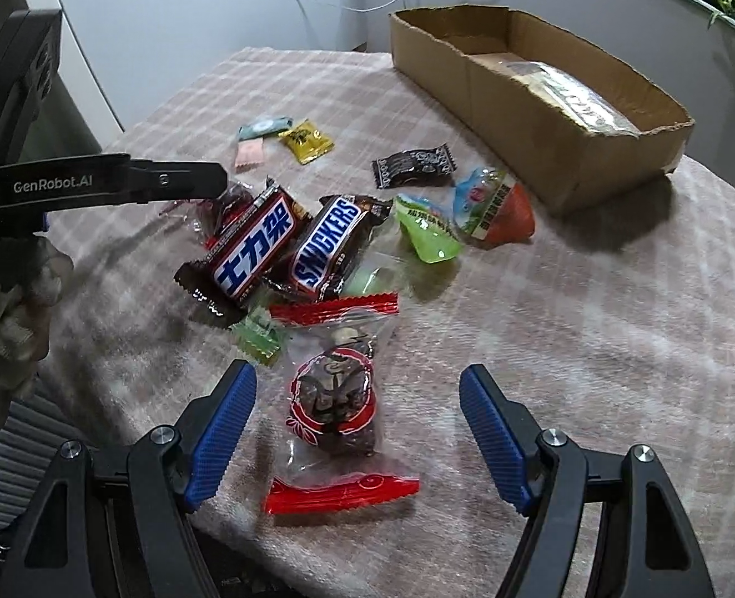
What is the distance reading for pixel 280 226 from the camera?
165mm

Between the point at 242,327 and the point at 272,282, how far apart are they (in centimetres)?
2.7

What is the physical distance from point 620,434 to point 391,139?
0.770 feet

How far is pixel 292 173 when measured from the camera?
8.72 inches

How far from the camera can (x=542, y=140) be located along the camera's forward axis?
0.160 meters

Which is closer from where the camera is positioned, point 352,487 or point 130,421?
point 352,487

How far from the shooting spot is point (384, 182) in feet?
0.673

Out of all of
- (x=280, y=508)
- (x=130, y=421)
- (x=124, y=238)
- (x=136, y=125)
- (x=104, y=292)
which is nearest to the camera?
(x=280, y=508)

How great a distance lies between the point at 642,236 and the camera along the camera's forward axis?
0.557 ft

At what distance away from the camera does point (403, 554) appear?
0.105 metres

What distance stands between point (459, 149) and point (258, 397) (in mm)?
203

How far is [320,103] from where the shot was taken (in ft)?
0.888

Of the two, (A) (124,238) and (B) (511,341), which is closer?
(B) (511,341)

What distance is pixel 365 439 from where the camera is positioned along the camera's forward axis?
10.7 centimetres

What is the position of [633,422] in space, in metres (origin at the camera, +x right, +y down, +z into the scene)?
(0.124, 0.059, 0.116)

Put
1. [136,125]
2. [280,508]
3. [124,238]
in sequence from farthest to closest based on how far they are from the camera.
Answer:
[136,125] → [124,238] → [280,508]

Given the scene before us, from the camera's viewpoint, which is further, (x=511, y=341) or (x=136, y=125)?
(x=136, y=125)

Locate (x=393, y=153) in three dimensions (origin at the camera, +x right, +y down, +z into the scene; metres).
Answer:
(0.019, -0.100, 0.222)

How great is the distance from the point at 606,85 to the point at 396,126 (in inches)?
8.57

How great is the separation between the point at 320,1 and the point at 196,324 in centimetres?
68.7

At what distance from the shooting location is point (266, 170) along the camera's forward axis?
0.226 meters

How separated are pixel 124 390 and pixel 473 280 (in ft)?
0.636

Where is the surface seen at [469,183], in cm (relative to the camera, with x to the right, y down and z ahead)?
(5.7, -6.3, 17.7)
